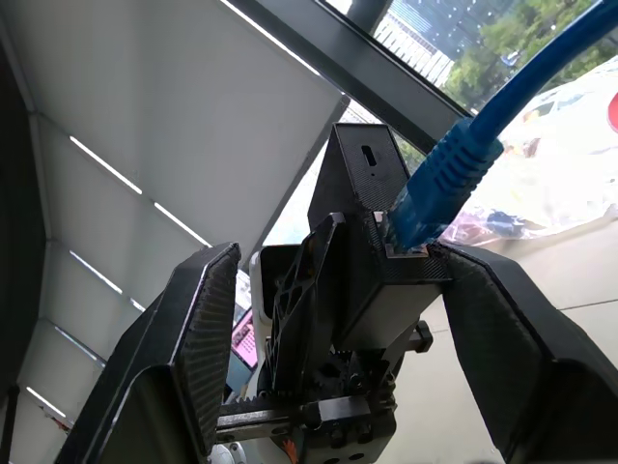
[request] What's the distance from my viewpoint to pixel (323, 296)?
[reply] 112 millimeters
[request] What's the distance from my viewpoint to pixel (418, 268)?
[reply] 89 millimeters
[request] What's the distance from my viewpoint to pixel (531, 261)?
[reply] 443 millimeters
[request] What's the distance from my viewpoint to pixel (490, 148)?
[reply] 73 millimeters
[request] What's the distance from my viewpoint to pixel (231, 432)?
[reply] 128 millimeters
